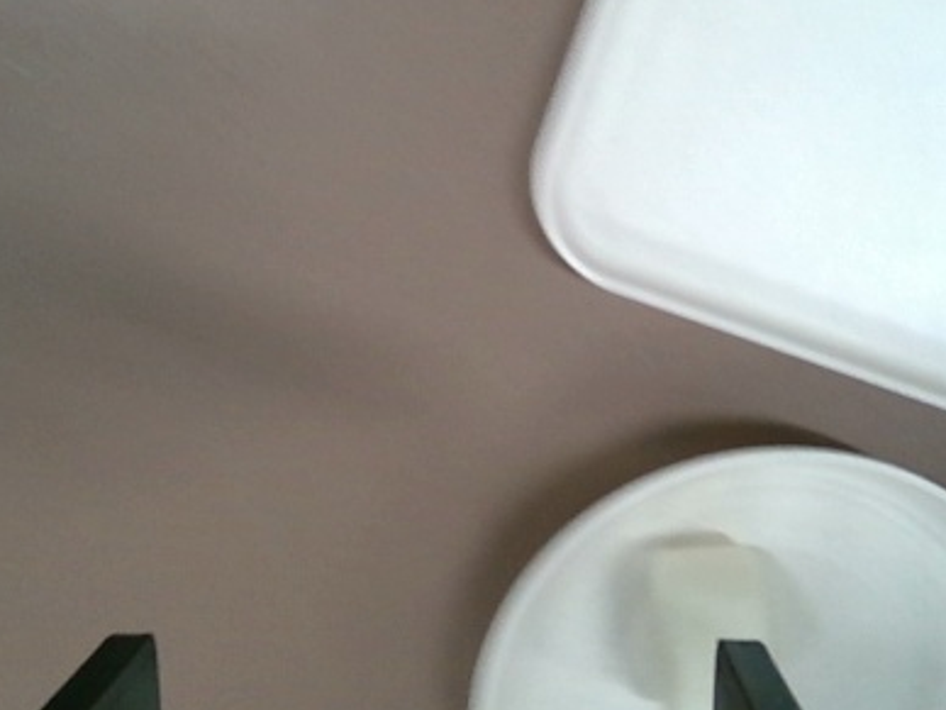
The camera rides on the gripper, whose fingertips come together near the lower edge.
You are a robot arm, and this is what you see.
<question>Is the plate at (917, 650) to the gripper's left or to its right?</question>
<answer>right</answer>
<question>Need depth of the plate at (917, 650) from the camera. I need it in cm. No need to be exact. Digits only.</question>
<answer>33</answer>
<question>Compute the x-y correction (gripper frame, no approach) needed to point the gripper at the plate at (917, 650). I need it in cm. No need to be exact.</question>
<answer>right: 16 / down: 6</answer>
